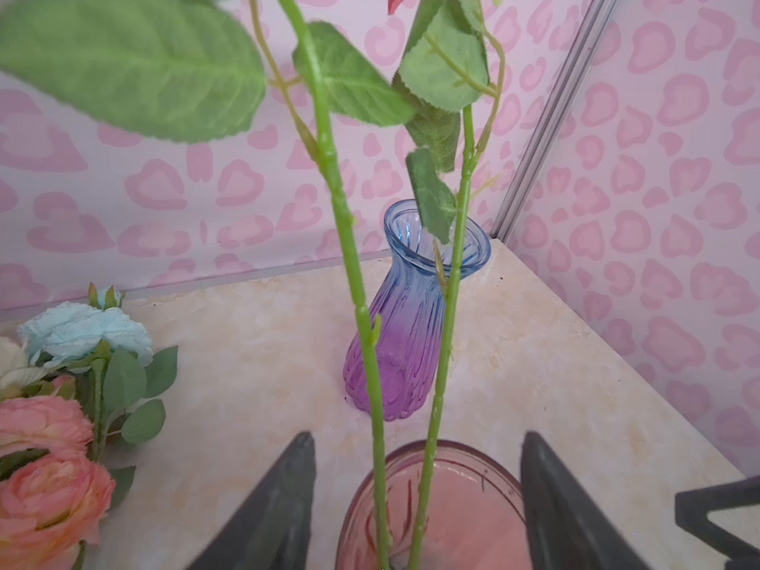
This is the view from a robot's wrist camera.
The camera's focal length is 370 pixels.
Taking horizontal pixel position as a number rising toward the right, does the pink vase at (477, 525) score higher than the peach-pink rose at (45, 421)? Answer in JSON. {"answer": "yes"}
If the robot exchanged the positions of the pink vase and the peach-pink rose at (45, 421), would the peach-pink rose at (45, 421) appear on the left or right of the pink vase? Answer in JSON. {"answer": "right"}
